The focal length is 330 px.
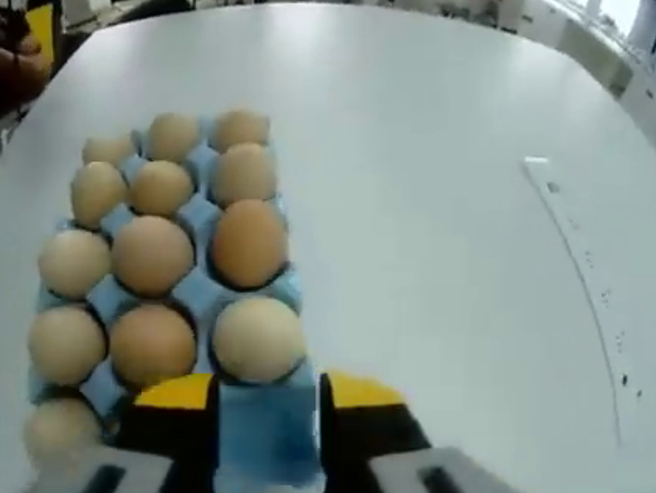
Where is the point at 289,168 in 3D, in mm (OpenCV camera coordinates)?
(-28, -58, 238)

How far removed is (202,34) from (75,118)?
0.764 feet

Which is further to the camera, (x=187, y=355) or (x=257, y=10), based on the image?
(x=257, y=10)

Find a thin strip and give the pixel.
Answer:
(577, 258)

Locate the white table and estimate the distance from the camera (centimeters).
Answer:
(437, 150), 27.3 centimeters

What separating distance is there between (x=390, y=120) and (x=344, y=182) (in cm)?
10.0

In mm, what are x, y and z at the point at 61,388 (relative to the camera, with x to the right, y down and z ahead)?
(-120, 72, 105)

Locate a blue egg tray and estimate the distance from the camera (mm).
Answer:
(269, 448), 118 mm

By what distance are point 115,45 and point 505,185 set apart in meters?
0.56

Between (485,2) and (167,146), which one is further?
(485,2)

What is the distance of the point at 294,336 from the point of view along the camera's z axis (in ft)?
0.43

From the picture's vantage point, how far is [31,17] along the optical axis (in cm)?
10.1

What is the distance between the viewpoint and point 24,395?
0.12 meters

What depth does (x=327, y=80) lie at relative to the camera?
0.32 m

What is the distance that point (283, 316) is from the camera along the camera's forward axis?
0.13 m

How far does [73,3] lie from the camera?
6.787 ft

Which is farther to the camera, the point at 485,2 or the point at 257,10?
the point at 485,2

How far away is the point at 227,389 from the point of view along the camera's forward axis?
12.7 cm

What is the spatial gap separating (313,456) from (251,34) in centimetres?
47.6

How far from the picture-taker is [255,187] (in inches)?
6.55
